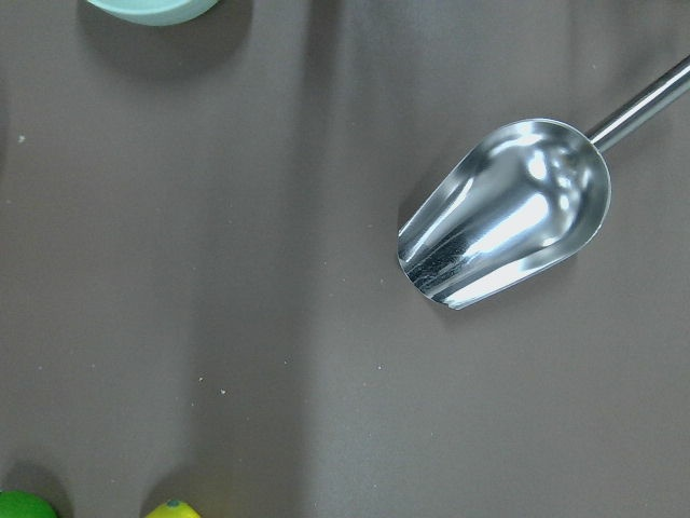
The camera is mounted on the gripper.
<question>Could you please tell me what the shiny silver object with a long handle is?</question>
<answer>It is a metal scoop with an open front and rounded back.</answer>
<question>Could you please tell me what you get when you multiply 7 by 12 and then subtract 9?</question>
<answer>Multiplying 7 by 12 gives 84, and subtracting 9 leaves 75.</answer>
<question>How far away does the point at (436,185) sit from the point where this was shot, in inches?</question>
<answer>14.5</answer>
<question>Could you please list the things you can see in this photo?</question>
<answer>Metal scoop, pale green rounded item, green object, yellow object</answer>
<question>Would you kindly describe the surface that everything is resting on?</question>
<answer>It is a plain, dull grey-brown surface with a few tiny light specks and soft shadows across it.</answer>
<question>Tell me the distance from the camera to the point at (115,342). In inches, please.</question>
<answer>14.6</answer>
<question>Give the depth of the metal scoop @ (507,210) relative to the camera. In inches, please.</question>
<answer>13.6</answer>
